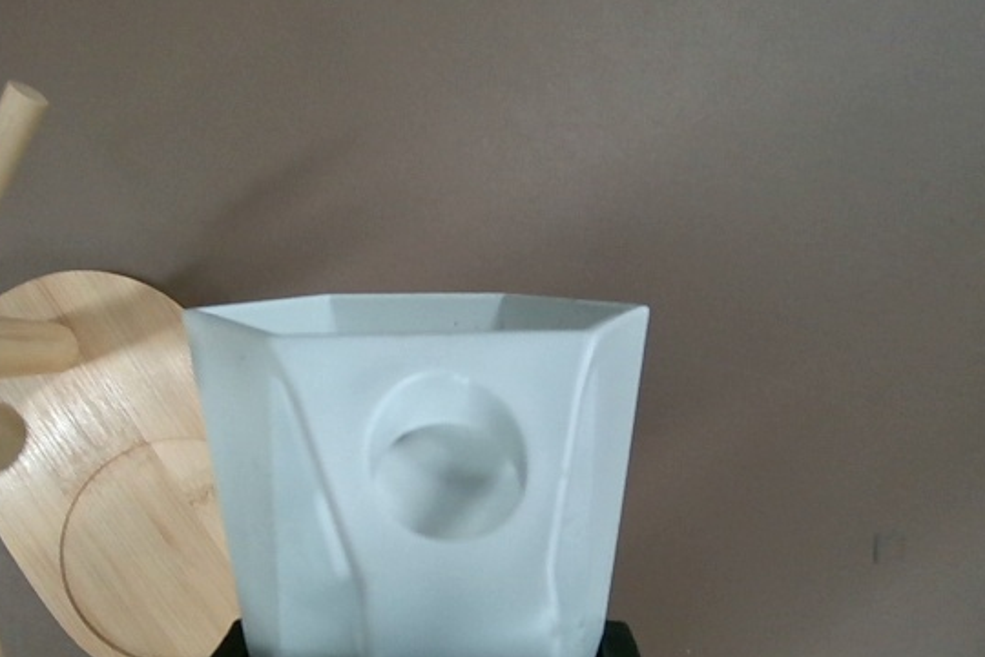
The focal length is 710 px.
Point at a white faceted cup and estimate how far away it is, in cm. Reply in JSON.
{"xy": [422, 451], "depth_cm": 11.4}
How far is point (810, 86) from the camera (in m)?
0.43
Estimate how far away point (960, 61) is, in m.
0.45
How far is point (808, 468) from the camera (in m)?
0.45
